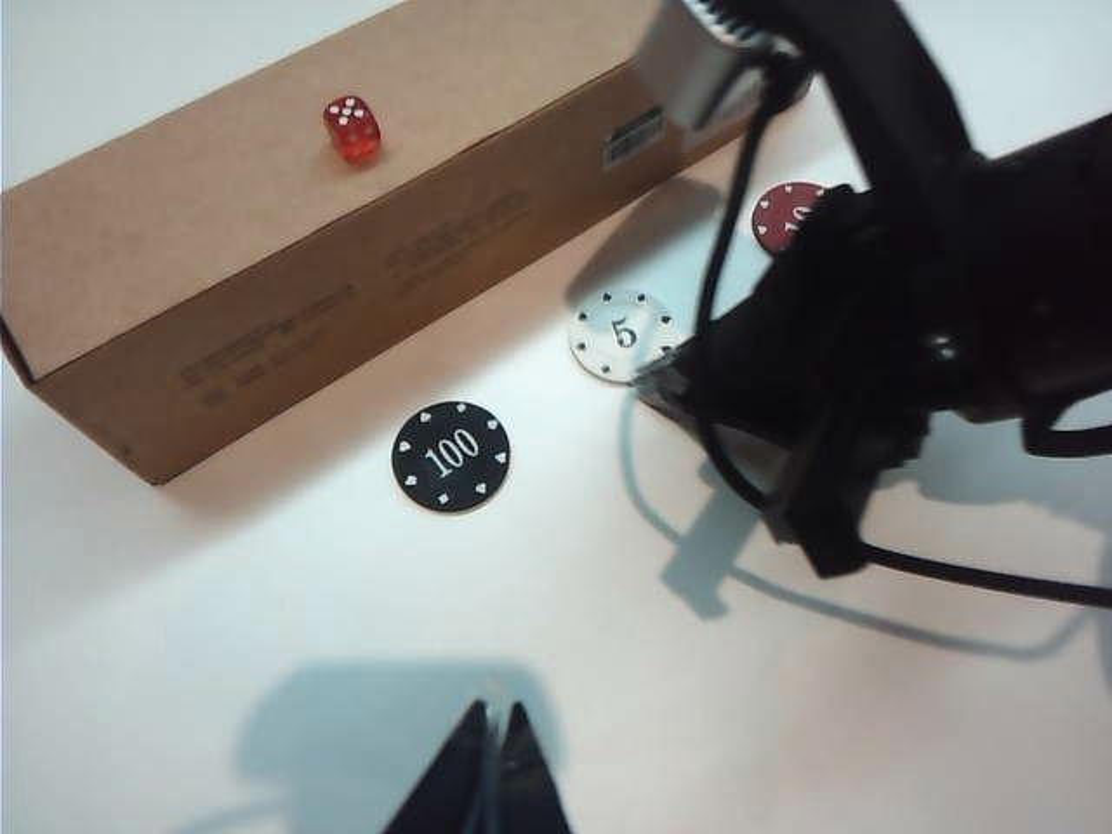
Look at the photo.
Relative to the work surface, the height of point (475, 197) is 4.7 cm.
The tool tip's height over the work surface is 13.9 cm.
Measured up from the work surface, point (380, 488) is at 0.0 cm.
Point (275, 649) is 0.0 cm above the work surface.
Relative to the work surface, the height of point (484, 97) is 6.6 cm.
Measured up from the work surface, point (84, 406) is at 5.1 cm.
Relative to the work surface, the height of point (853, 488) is 9.1 cm.
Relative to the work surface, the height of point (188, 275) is 6.7 cm.
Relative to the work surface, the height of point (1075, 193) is 12.2 cm.
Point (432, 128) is 6.6 cm above the work surface.
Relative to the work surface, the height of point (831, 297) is 8.2 cm.
